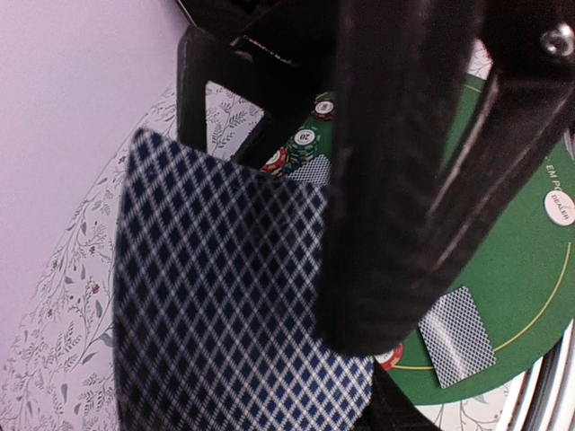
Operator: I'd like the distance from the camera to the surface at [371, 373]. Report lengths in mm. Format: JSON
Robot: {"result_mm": 68}
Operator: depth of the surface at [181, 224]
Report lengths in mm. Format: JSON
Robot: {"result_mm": 52}
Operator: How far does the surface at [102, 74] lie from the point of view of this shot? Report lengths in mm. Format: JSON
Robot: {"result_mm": 464}
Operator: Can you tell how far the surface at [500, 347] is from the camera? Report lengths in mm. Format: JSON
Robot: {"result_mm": 223}
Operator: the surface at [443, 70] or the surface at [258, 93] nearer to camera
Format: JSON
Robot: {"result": "surface at [443, 70]"}
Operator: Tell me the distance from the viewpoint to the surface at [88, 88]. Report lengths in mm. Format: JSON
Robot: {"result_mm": 449}
